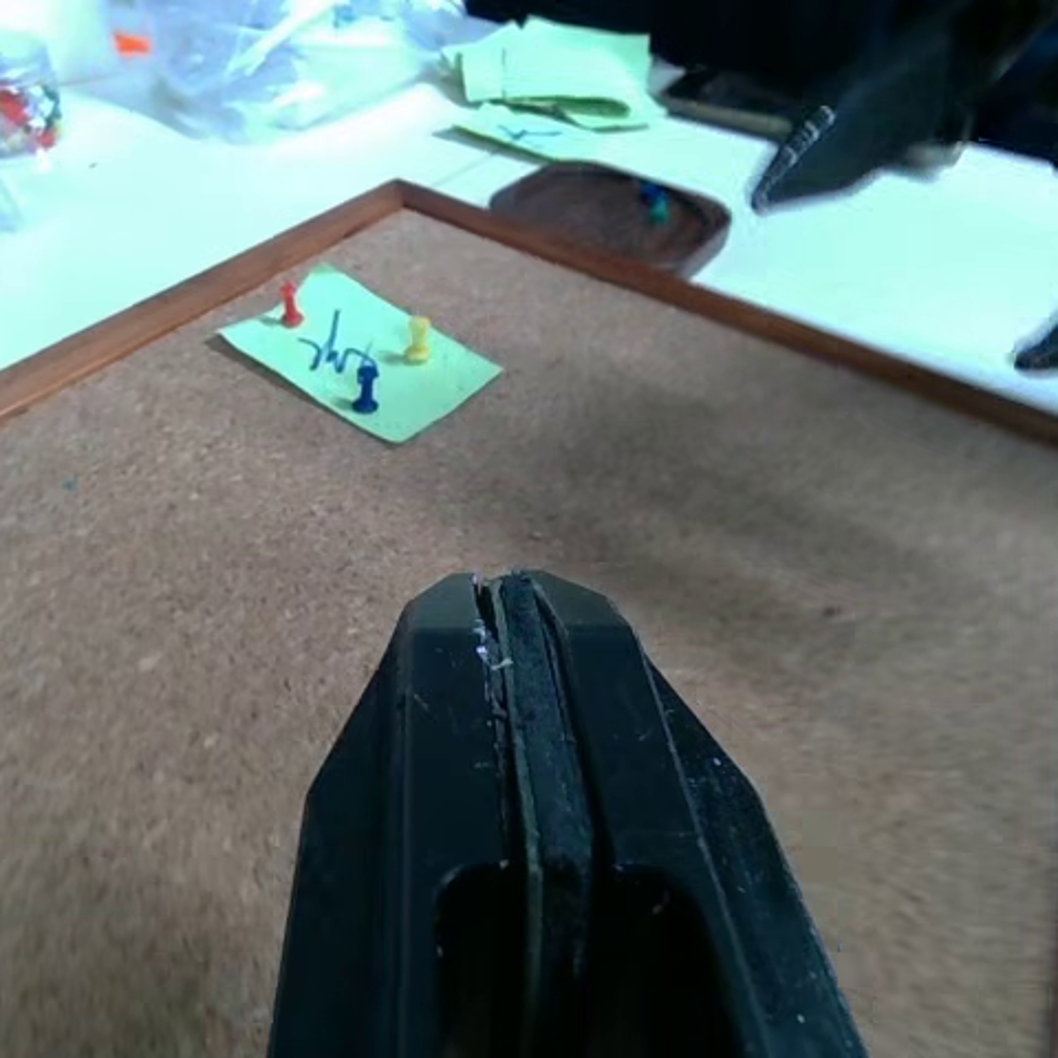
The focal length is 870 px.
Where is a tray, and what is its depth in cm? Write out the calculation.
Position in the image: (611, 214)
Edges: (510, 183), (724, 245)
Apparent span = √((724 - 510)² + (245 - 183)²) = 223 px
True span ≈ 9.8 cm
Distance from the camera = focal length · true span / apparent span = 870 · 9.8 / 223 = 38.2 cm
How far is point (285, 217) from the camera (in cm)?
36.5
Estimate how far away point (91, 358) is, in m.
0.263
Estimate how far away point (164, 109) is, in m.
0.439
